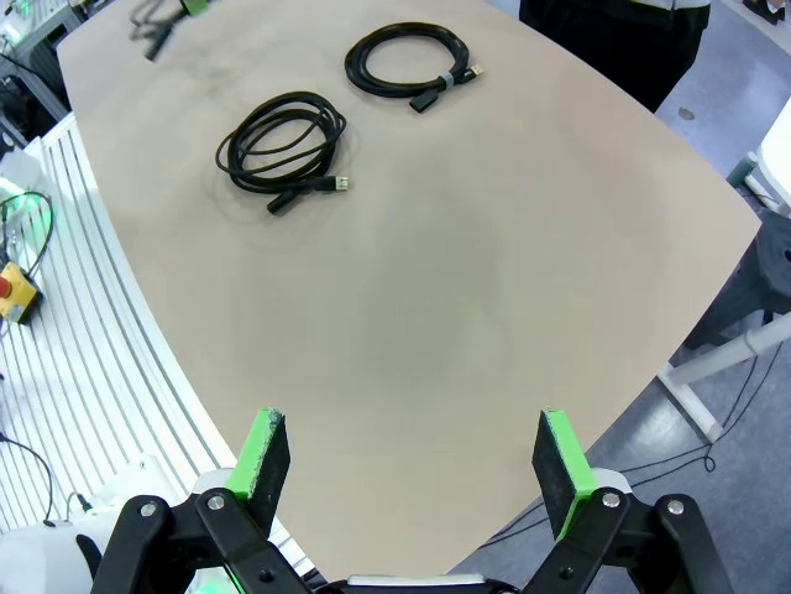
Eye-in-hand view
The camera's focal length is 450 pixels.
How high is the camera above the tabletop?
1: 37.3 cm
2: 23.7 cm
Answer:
1
